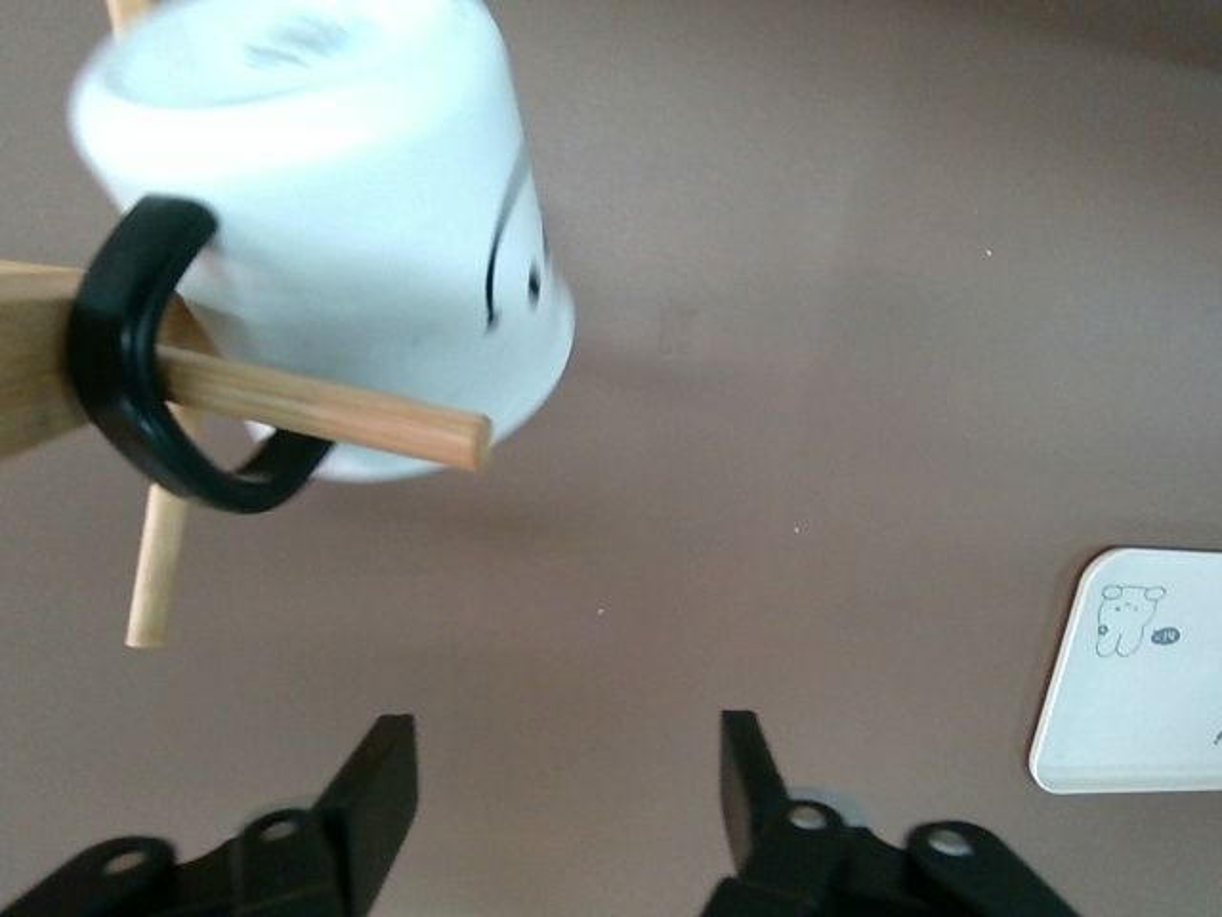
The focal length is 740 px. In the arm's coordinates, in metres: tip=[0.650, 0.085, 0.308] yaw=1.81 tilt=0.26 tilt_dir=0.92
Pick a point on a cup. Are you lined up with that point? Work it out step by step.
Cup: at (346, 132)
Spot straight below the gripper: (517, 428)
Gap right in the picture: about -0.034 m
Gap up in the picture: about 0.126 m
Picture right, in the arm's axes = (cos(yaw), sin(yaw)) = (cos(1.81), sin(1.81)) = (-0.237, 0.972)
Picture up, in the arm's axes = (-sin(yaw), cos(yaw)) = (-0.972, -0.237)
Move = gap right * picture right + gap up * picture up = -0.034 * (-0.237, 0.972) + 0.126 * (-0.972, -0.237) = (-0.114, -0.063) m
New position = tip + move = (0.650, 0.085) + (-0.114, -0.063) = (0.536, 0.022) m
Length of the move = sqrt((-0.114)^2 + (-0.063)^2) = 0.130 m
Lined up (within 0.02 m)? 0.130 >= 0.02, so no
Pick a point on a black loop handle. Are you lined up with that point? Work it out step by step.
Black loop handle: at (155, 243)
Spot straight below the gripper: (517, 428)
Gap right in the picture: about -0.067 m
Gap up in the picture: about 0.108 m
Picture right, in the arm's axes = (cos(yaw), sin(yaw)) = (cos(1.81), sin(1.81)) = (-0.237, 0.972)
Picture up, in the arm's axes = (-sin(yaw), cos(yaw)) = (-0.972, -0.237)
Move = gap right * picture right + gap up * picture up = -0.067 * (-0.237, 0.972) + 0.108 * (-0.972, -0.237) = (-0.089, -0.091) m
New position = tip + move = (0.650, 0.085) + (-0.089, -0.091) = (0.561, -0.006) m
Length of the move = sqrt((-0.089)^2 + (-0.091)^2) = 0.127 m
Lined up (within 0.02 m)? 0.127 >= 0.02, so no
